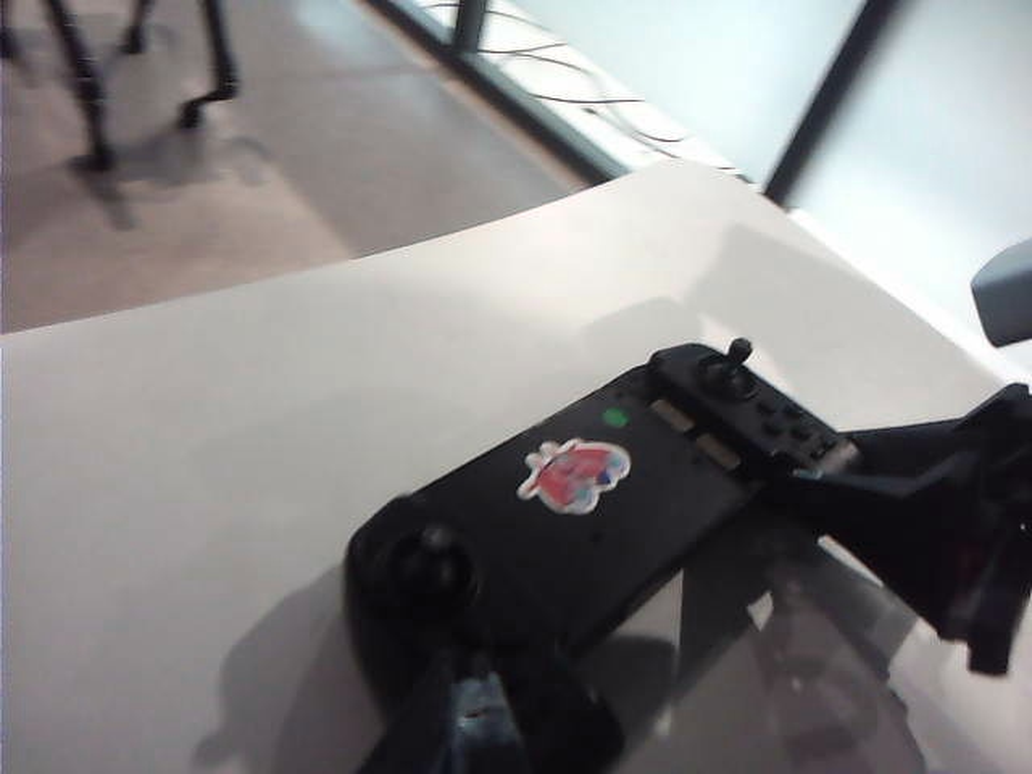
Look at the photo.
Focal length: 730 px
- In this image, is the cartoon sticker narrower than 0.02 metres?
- No
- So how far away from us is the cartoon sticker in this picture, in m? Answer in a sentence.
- I'd estimate 0.29 metres.
